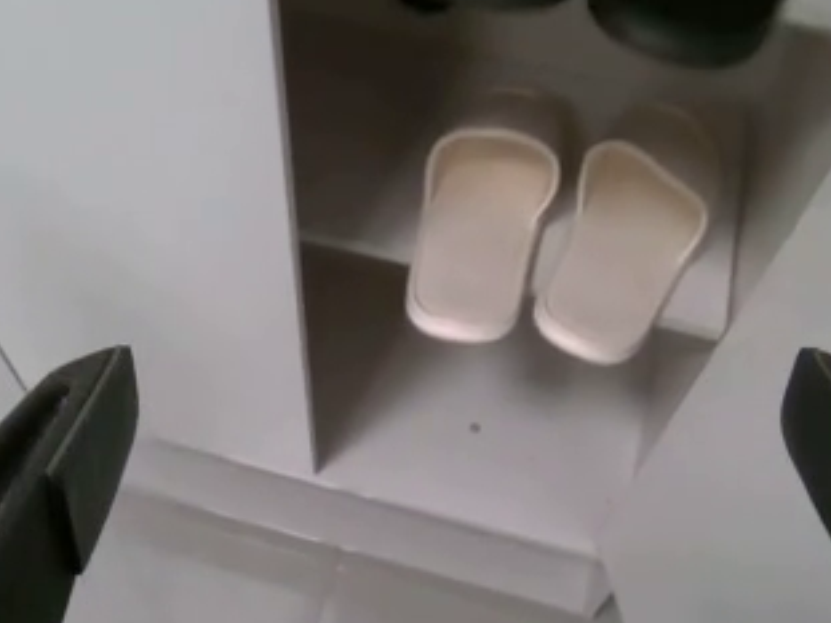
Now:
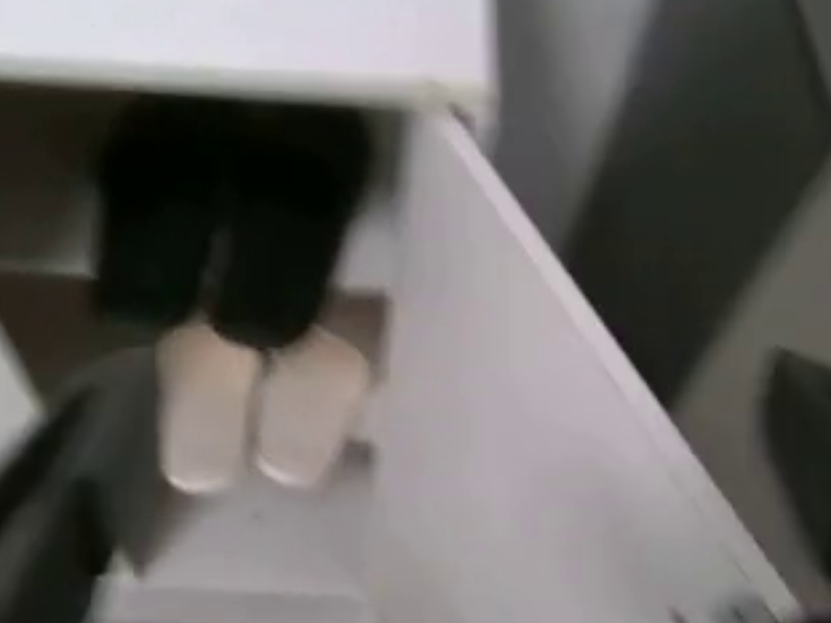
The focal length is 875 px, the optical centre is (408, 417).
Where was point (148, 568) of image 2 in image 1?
[333, 456]
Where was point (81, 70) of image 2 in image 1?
out of view
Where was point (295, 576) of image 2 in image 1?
[510, 509]
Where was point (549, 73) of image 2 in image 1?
out of view
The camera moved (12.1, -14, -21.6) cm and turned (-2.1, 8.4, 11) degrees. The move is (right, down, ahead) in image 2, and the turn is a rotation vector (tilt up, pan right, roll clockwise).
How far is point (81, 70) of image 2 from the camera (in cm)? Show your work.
Match in image 1: out of view, so can't triangulate
Depth by eye ≈ 40.3 cm
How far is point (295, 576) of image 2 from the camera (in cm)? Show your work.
Match in image 1: (510, 509)
Lens distortion: small
Corrected for the turn = (510, 509) rotated by (2.1, -8.4, -11) degrees = (394, 468)
Shift in y = 468 - 576 = -108 px
Pixels from centre = 468 - 417 = 51 px
Depth = (focal length × move down - pixels from centre × move ahead) / shift = (875 × (-14) - 51 × (-21.6)) / (-108) = (-12250 - (-1101.6)) / (-108) = -11148.4 / (-108) = 103.2 cm
